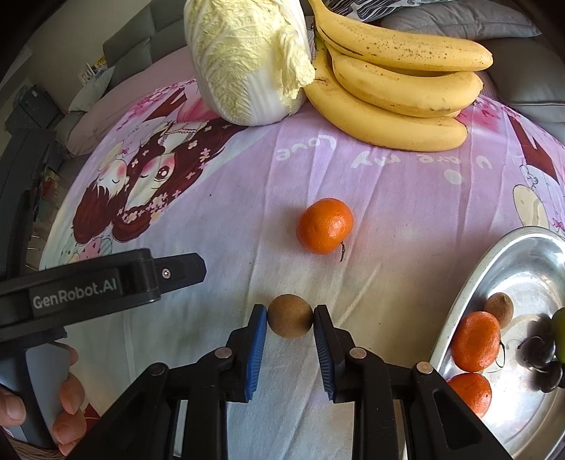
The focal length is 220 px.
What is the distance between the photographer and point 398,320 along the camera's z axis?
0.373 feet

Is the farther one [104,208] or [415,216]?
[104,208]

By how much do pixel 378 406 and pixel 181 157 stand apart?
0.277 m

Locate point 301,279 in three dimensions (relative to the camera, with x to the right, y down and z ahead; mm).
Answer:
(12, 32, 141)

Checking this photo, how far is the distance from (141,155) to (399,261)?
336mm

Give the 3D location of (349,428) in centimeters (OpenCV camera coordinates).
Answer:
(4.0, 11.7, 8.9)

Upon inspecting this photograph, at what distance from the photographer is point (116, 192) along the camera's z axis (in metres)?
0.254

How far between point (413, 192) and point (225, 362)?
0.162m

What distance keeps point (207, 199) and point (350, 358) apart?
170mm

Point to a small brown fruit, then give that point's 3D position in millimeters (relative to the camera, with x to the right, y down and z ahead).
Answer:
(289, 320), at (4, 47, 111)

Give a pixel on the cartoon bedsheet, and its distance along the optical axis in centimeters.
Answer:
(392, 221), 14.2 centimeters

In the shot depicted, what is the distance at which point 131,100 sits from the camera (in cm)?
55.9

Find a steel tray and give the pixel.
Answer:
[518, 274]

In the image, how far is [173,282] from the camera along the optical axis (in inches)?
4.16

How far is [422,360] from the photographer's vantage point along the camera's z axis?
0.098m

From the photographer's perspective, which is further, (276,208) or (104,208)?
(104,208)

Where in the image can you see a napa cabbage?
(243, 58)

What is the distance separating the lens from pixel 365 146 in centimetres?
17.9

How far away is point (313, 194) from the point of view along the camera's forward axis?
16.6cm

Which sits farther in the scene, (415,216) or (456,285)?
(415,216)

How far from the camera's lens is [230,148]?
21.6 centimetres

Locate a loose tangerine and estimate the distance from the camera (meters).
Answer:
[325, 226], 0.127 meters
